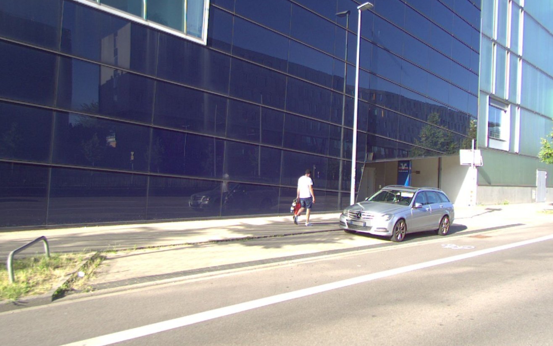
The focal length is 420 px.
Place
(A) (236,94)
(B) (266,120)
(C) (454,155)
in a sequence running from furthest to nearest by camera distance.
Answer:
1. (C) (454,155)
2. (B) (266,120)
3. (A) (236,94)

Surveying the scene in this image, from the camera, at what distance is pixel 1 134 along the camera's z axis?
9.20 m

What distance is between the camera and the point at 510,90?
32.0 metres

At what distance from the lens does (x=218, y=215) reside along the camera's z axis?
44.7ft

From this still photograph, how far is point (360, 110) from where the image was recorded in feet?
62.7

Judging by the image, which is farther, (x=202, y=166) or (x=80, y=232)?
(x=202, y=166)

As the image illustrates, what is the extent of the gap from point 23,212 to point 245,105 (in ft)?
25.0

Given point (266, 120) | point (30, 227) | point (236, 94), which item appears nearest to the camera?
point (30, 227)

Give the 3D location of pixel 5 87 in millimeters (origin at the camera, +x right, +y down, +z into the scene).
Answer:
(-6298, -1922, 9274)

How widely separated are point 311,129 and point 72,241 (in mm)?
10504

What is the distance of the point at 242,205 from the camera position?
1432cm

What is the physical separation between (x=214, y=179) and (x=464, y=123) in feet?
62.6

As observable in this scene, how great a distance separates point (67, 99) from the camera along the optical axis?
33.6 ft

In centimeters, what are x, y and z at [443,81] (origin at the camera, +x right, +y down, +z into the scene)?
(940, -496, 2455)

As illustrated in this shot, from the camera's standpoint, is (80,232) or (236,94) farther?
(236,94)

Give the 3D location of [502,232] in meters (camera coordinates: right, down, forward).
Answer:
(7.60, 1.93, 14.71)

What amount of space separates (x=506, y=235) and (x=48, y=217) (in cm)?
1335

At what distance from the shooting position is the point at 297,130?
16.2m

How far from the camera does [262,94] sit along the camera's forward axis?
587 inches

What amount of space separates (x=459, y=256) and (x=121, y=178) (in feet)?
28.1

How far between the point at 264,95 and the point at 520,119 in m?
26.3

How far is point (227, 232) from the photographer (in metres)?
10.9

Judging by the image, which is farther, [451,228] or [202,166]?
[451,228]
